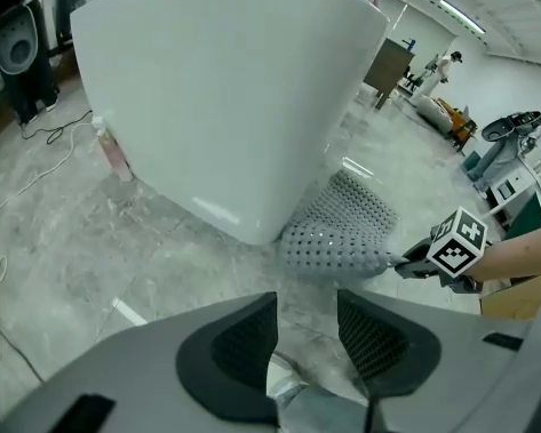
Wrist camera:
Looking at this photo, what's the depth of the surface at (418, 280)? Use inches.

Approximately 22.4 in.

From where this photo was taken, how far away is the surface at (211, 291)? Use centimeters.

The depth is 46.0 cm.

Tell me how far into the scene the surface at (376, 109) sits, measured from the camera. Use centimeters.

It's 159.8 cm away.

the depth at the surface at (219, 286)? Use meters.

The surface at (219, 286) sits about 0.472 m away.

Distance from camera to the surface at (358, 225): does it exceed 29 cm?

yes

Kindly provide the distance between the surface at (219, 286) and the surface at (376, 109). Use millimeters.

I'd say 2326 mm.

